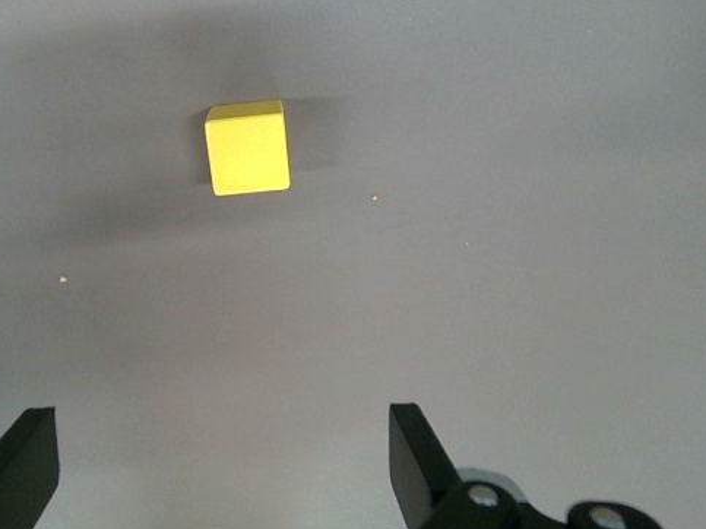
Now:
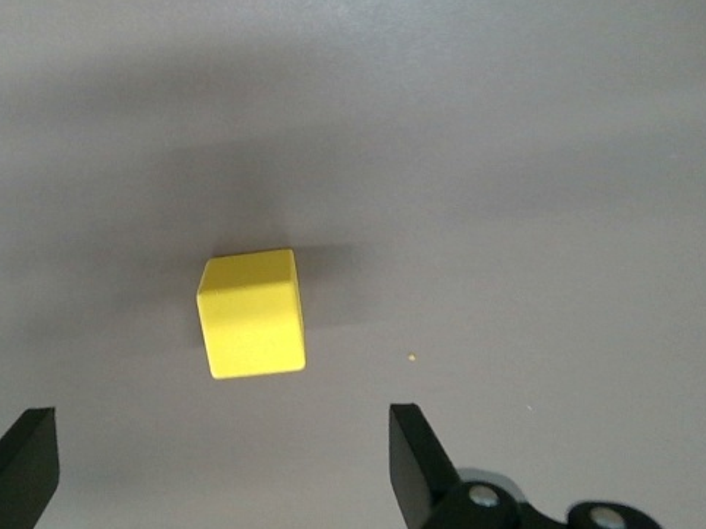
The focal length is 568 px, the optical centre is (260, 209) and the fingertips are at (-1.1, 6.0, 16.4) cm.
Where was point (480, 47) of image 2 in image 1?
out of view
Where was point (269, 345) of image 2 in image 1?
[262, 166]
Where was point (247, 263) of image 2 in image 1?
[244, 106]
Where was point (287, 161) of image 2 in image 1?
[280, 25]
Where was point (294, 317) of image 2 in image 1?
[283, 145]
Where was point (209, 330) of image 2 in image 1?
[214, 152]
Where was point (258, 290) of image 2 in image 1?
[255, 120]
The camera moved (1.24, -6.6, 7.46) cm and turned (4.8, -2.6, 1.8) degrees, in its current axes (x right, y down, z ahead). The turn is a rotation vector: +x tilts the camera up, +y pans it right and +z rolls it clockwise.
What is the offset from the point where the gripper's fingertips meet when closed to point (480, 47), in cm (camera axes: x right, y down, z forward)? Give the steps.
In image 1: out of view, so can't triangulate
Depth by eye ≈ 28.7 cm
Right of the camera = (x - centre x) × depth / focal length = (480 - 260) × 28.7 / 568 = 11.1 cm
Down from the camera = (y - centre y) × depth / focal length = (47 - 209) × 28.7 / 568 = -8.2 cm
Offset = (right, down, depth) - fingertips = (11.1, -8.2, 28.7) - (-1.1, 6.0, 16.4) = (12.2, -14.2, 12.3) cm
Between the fingers? no
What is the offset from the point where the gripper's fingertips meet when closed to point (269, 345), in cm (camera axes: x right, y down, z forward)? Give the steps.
In image 1: (262, 166)
Lens distortion: small
Without the rotation = (262, 166) rotated by (-4.8, 2.6, -1.8) degrees = (287, 213)
Shift in y = 213 - 345 = -132 px
Pixels from centre = 213 - 209 = 4 px
Depth = (focal length × move down - pixels from centre × move ahead) / shift = (568 × (-6.6) - 4 × 7.46) / (-132) = (-3748.8 - 29.84) / (-132) = -3778.64 / (-132) = 28.6 cm
Right of the camera = (x - centre x) × depth / focal length = (269 - 260) × 28.6 / 568 = 0.5 cm
Down from the camera = (y - centre y) × depth / focal length = (345 - 209) × 28.6 / 568 = 6.8 cm
Offset = (right, down, depth) - fingertips = (0.5, 6.8, 28.6) - (-1.1, 6.0, 16.4) = (1.6, 0.8, 12.2) cm
Between the fingers? no
